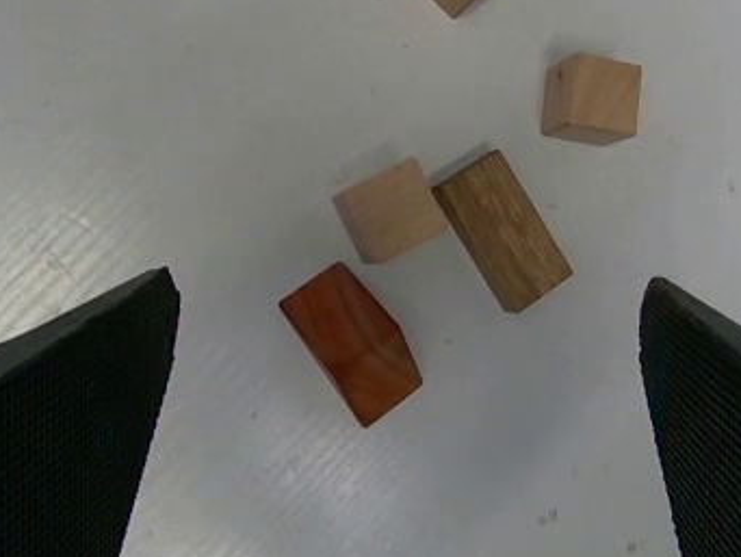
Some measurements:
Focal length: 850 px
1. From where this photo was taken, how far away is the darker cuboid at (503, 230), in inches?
13.3 inches
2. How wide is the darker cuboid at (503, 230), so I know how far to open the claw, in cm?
3.3 centimetres
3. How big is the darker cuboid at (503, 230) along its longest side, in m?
0.061 metres
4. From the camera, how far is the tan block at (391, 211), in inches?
12.2 inches
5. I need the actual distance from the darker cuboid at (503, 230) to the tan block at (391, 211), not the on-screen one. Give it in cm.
5.2 centimetres
